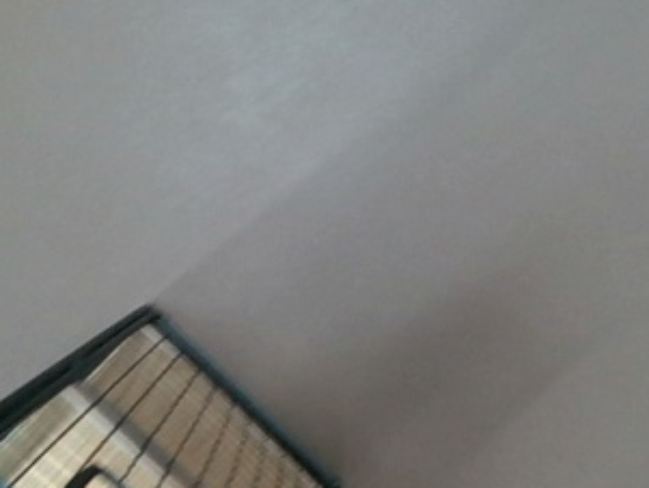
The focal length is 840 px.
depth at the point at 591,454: 472mm.
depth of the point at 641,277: 462mm.
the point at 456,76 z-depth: 454mm.
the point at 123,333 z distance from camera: 406mm.
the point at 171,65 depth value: 454mm.
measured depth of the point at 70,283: 465mm.
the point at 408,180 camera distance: 459mm.
